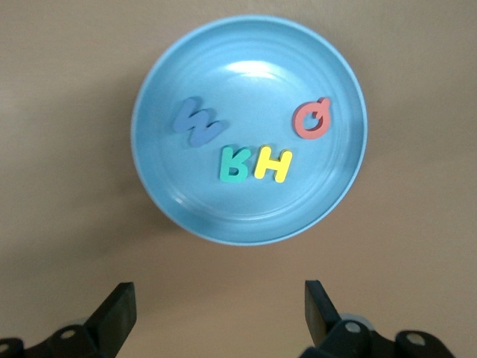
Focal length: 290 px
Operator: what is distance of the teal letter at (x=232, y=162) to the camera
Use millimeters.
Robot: 266 mm
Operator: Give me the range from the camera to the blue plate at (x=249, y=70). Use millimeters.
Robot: 238 mm
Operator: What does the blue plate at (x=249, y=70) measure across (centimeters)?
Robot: 19.4 cm
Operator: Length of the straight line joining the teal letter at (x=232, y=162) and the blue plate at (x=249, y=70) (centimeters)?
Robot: 8.1 cm
